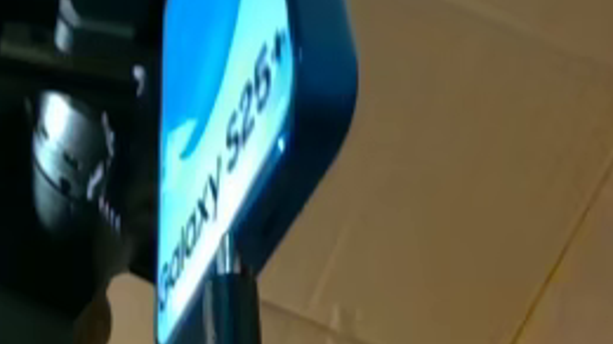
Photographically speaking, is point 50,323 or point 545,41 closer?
point 50,323

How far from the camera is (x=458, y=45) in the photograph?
80.8 centimetres

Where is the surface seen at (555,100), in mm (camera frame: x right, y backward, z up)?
(250, -814, 73)

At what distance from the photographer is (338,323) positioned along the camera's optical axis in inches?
35.26

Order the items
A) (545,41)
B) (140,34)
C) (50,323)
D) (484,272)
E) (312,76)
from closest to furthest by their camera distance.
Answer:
(312,76) < (140,34) < (50,323) < (545,41) < (484,272)

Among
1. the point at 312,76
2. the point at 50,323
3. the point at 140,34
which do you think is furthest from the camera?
the point at 50,323

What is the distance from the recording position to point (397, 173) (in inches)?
33.32

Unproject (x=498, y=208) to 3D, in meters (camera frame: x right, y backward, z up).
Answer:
(0.202, -0.847, -0.039)

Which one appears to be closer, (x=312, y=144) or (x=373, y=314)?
(x=312, y=144)

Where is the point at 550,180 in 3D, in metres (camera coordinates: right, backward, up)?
(0.252, -0.834, -0.009)

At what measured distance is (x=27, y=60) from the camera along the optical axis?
0.662ft

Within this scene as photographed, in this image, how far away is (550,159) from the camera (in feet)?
2.721

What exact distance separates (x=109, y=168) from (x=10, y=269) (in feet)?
0.236

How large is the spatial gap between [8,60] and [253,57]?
0.125m

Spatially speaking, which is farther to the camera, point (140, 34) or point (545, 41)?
point (545, 41)

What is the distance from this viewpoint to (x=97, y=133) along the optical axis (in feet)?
0.727

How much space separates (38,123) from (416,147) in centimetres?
63.5

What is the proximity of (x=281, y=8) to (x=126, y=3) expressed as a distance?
104mm

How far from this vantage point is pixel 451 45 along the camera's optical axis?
0.809m

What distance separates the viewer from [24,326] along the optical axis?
26.2 centimetres

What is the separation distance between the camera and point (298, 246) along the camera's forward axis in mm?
876

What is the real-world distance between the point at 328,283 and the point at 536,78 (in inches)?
12.33
